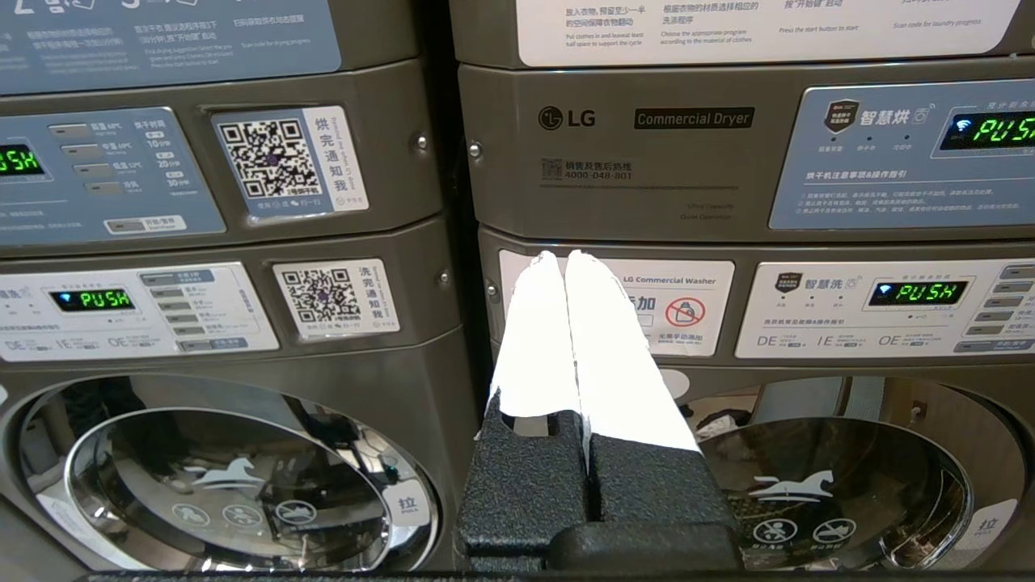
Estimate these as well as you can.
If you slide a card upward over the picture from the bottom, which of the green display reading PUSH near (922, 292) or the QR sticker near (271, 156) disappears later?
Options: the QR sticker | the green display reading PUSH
the QR sticker
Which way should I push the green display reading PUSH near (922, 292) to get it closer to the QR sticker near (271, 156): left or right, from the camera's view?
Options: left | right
left
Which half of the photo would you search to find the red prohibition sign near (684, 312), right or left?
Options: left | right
right
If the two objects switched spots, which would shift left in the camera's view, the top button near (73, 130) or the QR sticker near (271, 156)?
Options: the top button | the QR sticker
the QR sticker
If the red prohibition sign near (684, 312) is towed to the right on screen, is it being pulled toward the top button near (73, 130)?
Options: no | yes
no
